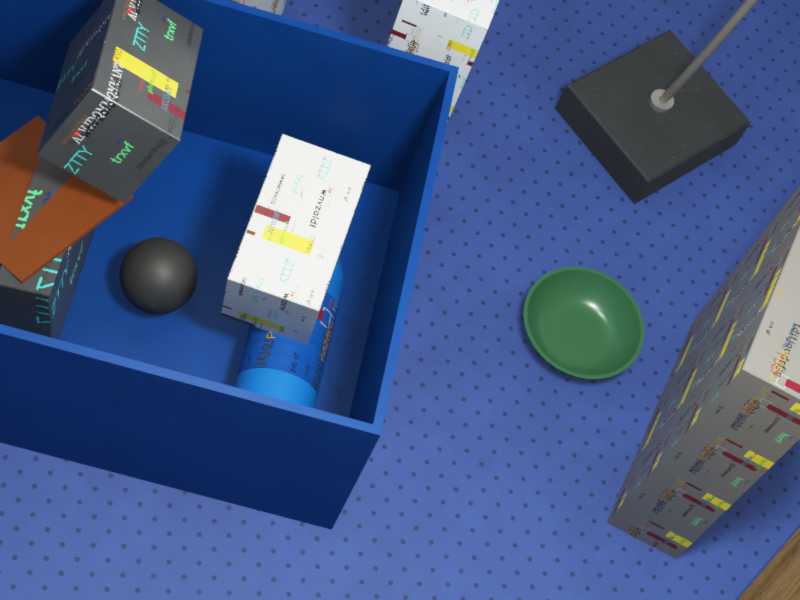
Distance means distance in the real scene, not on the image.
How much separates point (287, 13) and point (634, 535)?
20.41 inches

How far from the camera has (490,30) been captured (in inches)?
59.99

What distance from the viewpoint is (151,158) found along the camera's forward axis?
1.200 meters

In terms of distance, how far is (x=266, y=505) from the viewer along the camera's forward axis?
1.263 metres

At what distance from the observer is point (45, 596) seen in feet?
3.974

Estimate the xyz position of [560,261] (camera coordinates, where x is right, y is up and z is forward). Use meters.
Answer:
(0.129, 0.031, 1.429)

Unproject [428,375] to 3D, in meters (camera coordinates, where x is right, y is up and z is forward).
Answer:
(0.022, -0.057, 1.355)

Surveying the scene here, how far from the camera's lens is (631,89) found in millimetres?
1477

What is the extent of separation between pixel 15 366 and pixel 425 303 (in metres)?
0.360

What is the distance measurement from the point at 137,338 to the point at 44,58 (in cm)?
23.0

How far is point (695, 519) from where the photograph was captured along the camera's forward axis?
1.269 meters

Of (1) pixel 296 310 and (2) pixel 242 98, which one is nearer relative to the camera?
(1) pixel 296 310

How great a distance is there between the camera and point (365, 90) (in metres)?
1.317

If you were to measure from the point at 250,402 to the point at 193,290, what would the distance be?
201 mm

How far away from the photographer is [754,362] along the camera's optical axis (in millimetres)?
1103

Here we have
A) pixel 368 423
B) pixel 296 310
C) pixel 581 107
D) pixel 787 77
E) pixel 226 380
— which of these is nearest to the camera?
pixel 368 423

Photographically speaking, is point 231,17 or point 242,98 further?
point 242,98

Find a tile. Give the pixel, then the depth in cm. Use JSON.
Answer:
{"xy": [53, 218], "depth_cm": 123.6}
